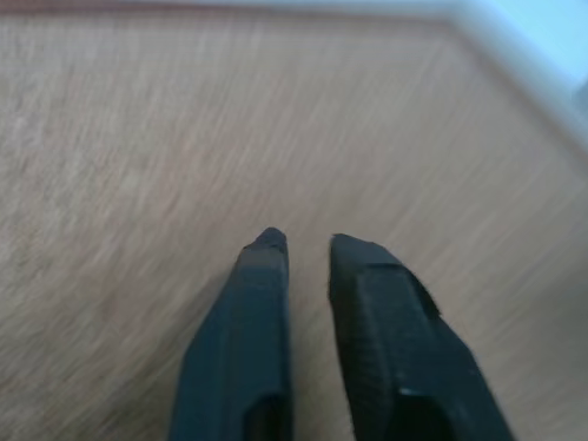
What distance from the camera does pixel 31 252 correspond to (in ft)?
0.301

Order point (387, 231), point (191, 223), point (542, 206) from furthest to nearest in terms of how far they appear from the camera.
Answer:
point (542, 206)
point (387, 231)
point (191, 223)

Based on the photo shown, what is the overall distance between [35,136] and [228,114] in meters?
0.056

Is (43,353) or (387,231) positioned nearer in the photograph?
(43,353)

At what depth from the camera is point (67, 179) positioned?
4.15 inches

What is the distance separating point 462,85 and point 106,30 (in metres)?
0.161

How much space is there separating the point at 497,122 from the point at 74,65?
178 mm

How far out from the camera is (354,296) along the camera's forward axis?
0.241 feet

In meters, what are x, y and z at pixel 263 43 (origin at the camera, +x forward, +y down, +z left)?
(0.178, -0.069, 0.012)

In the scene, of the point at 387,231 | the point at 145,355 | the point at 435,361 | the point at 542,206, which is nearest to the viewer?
the point at 435,361

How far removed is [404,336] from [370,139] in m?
0.111

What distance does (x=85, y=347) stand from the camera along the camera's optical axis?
87mm

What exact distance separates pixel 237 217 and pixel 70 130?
0.159 ft

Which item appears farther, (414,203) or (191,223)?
(414,203)

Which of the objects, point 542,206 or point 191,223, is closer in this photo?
point 191,223

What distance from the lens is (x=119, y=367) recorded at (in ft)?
0.287

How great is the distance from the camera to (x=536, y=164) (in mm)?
203

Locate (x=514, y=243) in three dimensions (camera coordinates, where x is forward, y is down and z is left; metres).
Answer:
(0.158, 0.008, -0.073)

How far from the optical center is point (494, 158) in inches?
7.61

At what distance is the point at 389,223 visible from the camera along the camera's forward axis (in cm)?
14.2

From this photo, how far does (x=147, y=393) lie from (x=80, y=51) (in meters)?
0.104

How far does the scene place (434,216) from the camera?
15.2cm

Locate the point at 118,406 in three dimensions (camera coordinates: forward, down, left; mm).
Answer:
(84, 34, 32)
